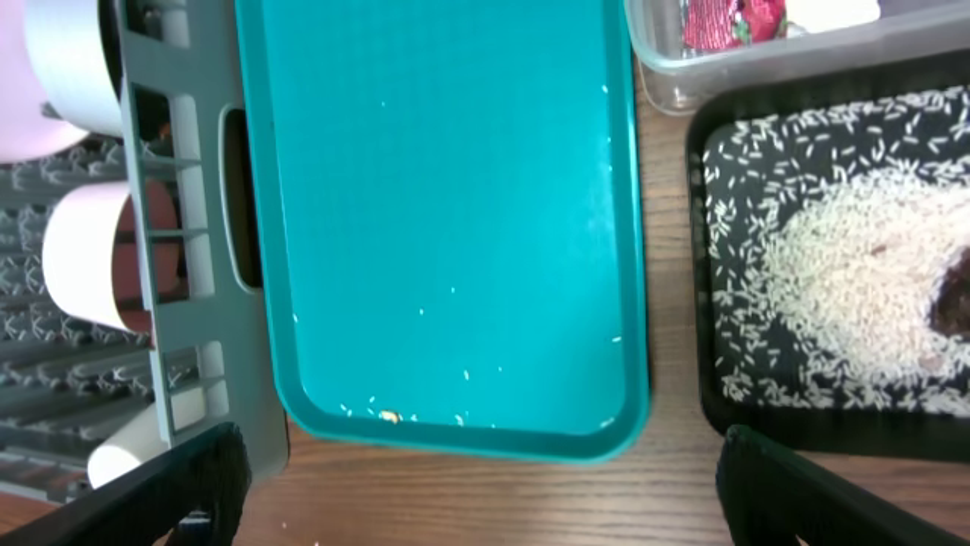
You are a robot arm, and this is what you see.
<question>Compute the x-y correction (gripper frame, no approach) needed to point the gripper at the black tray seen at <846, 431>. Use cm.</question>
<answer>20.0 cm to the right; 12.0 cm down</answer>
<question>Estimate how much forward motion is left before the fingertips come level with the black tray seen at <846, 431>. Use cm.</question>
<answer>~13.7 cm</answer>
